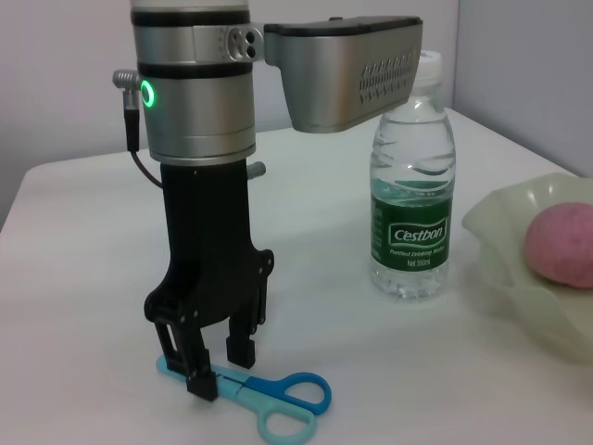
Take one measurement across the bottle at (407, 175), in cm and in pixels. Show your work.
Physical size ≈ 5.8 cm
Edges: (370, 175), (454, 175)
Size in the image = 454 − 370 = 84 px
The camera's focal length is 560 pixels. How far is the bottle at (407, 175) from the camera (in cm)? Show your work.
Depth = focal length × physical size / size in the image = 560 × 5.8 / 84 = 38.7 cm
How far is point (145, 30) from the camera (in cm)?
25.3
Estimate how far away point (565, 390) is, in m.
0.340
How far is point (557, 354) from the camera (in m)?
0.367
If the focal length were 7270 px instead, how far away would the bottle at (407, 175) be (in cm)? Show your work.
Depth = focal length × physical size / size in the image = 7270 × 5.8 / 84 = 502.0 cm
